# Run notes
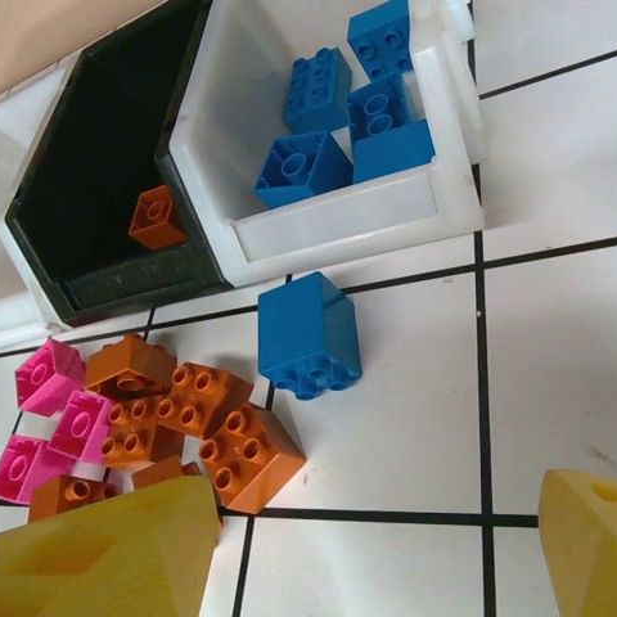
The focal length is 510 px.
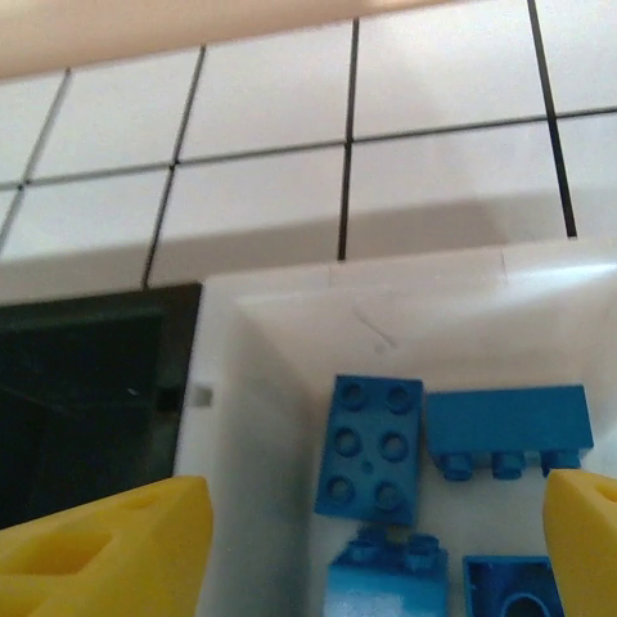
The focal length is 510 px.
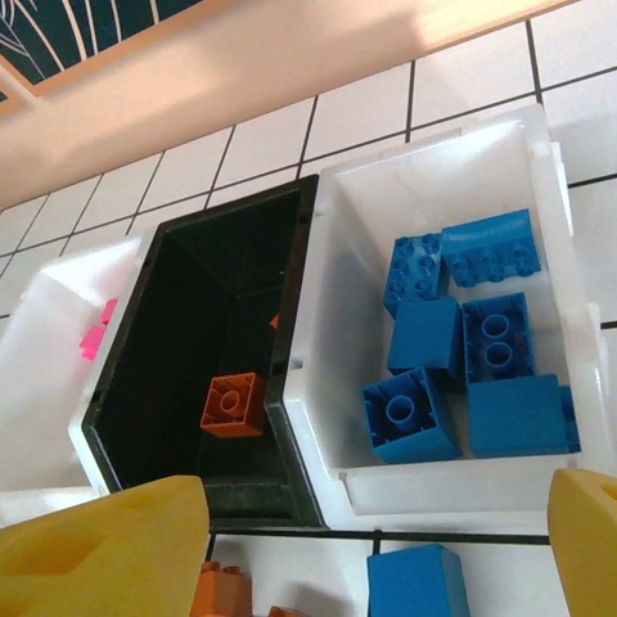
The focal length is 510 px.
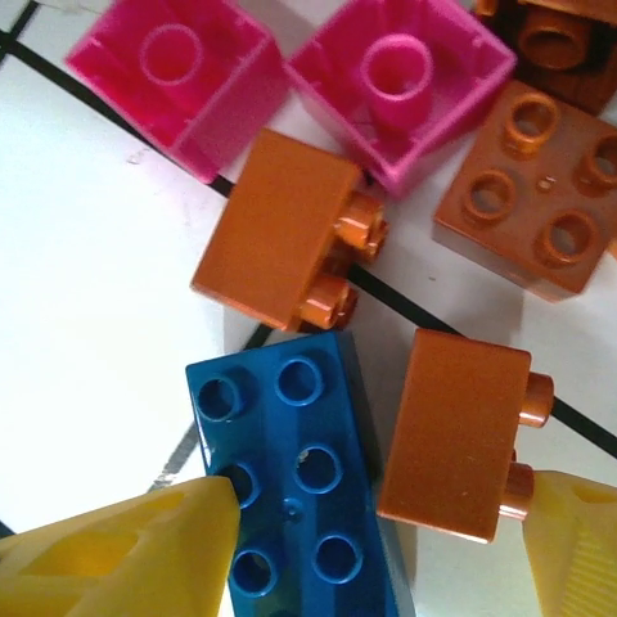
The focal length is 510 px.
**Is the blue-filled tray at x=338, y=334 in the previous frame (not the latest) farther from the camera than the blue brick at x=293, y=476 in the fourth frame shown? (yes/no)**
Yes.

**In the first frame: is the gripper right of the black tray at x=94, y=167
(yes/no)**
Yes.

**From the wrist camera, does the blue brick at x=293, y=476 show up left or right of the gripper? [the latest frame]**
Left.

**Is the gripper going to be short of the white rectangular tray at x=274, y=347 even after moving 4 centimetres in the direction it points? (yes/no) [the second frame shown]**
Yes.

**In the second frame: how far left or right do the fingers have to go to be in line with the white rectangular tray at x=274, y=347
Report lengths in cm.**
2.9 centimetres to the left.

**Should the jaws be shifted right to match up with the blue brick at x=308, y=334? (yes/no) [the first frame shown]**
No.

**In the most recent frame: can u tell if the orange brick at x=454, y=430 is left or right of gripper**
Right.

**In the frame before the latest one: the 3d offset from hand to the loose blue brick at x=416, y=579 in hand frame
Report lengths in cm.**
1.8 centimetres to the right / 10.8 centimetres down / 6.2 centimetres forward.

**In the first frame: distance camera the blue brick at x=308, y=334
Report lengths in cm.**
About 20.0 centimetres.

